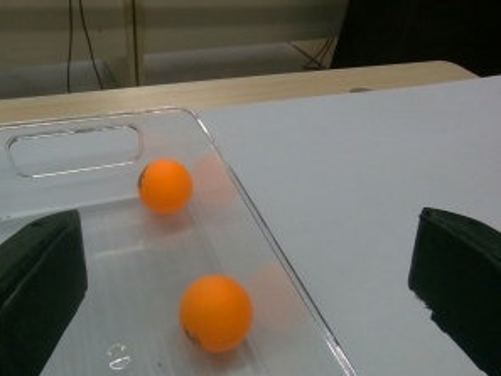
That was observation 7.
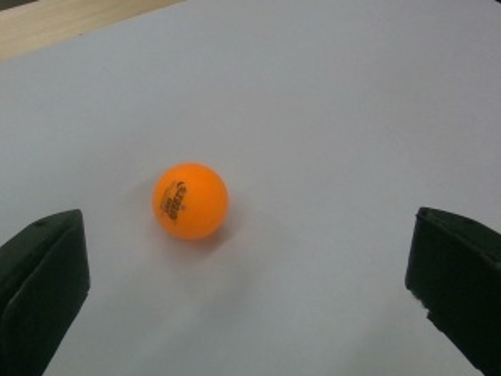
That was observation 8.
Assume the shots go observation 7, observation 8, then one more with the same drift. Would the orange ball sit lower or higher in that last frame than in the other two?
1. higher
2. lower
1.

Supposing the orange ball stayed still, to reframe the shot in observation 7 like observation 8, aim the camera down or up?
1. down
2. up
1.

